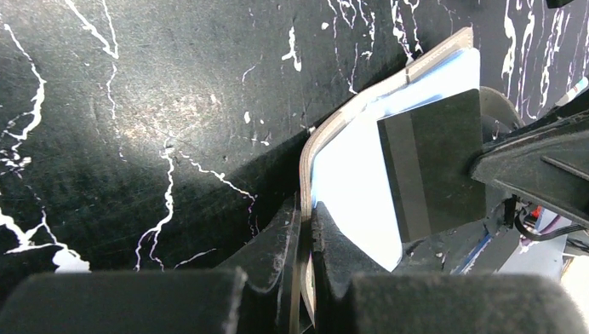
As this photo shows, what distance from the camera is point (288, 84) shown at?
141 mm

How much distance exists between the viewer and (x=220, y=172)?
0.13 m

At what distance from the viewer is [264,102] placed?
136 millimetres

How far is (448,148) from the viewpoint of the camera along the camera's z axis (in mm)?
185

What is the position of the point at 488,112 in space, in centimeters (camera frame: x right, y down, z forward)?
(14.2, -4.0, 26.2)

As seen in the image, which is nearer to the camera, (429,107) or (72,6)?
(72,6)

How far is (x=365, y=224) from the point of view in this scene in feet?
0.60

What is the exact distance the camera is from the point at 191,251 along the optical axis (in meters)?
0.13

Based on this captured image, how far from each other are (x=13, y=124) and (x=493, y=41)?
0.28 metres

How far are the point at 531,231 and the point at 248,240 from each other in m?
0.39

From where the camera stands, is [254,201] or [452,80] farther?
[452,80]

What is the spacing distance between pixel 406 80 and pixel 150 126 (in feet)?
0.40

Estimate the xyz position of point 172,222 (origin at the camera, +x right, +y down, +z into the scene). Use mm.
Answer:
(-40, 18, 123)

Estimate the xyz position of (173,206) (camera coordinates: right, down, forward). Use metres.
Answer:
(-0.039, 0.013, 0.122)

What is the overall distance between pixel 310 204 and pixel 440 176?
86mm

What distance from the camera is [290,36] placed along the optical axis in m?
0.14

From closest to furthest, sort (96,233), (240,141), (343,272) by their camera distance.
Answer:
(343,272) < (96,233) < (240,141)

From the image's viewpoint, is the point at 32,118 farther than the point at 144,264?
No

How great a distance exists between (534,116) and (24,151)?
0.41 meters

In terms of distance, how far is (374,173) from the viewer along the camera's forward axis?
0.591 feet

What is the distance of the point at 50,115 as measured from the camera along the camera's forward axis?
0.09 metres

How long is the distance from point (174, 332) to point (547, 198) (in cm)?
22.1

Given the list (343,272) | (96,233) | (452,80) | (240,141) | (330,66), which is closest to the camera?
(343,272)
